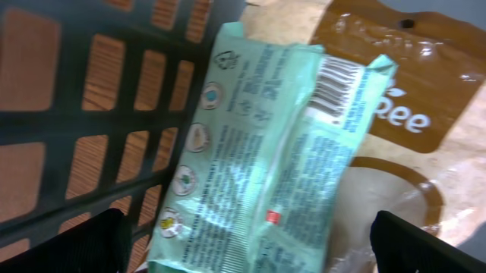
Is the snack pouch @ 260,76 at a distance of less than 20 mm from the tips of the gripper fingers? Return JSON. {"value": false}
